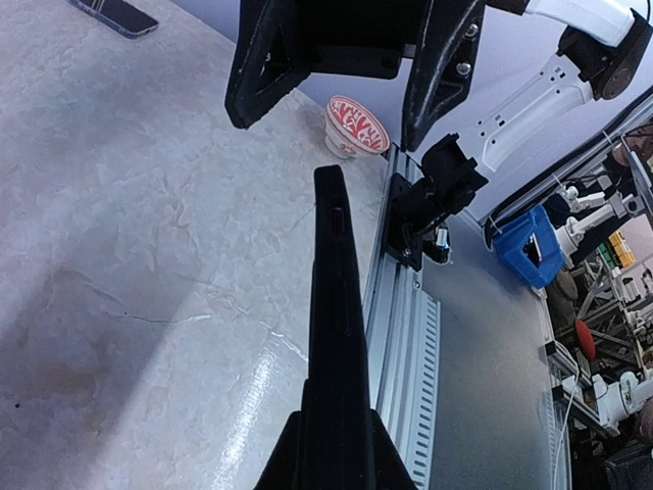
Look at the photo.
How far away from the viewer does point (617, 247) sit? 297.0 cm
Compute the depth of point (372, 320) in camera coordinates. 39.6 cm
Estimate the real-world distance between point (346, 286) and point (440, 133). 66.1 cm
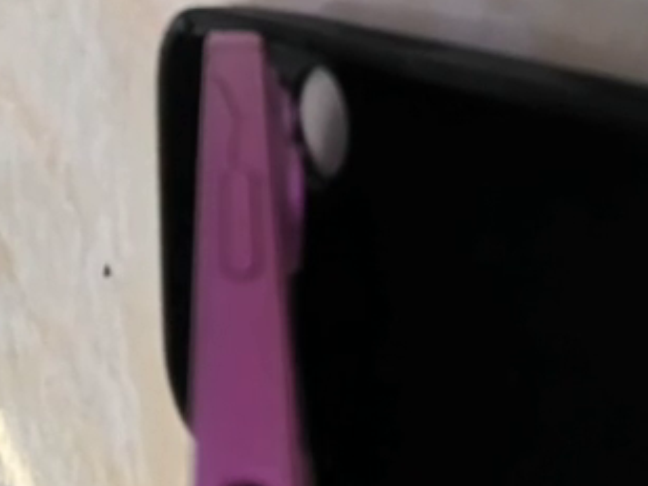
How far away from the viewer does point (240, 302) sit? 8.8 cm
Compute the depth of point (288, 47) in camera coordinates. 14.8 cm
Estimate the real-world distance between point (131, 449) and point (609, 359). 15.0 cm
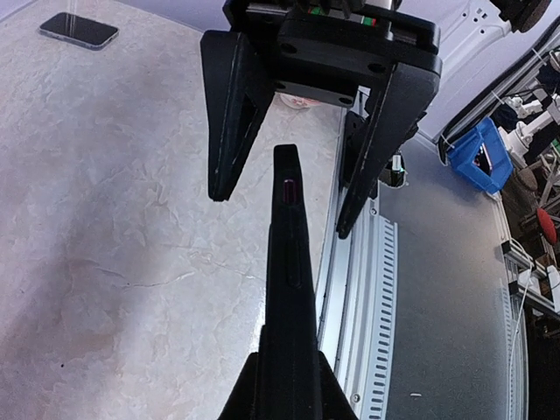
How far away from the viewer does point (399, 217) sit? 49.7 cm
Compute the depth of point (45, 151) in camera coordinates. 29.3 cm
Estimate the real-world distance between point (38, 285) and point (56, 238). 5.4 cm
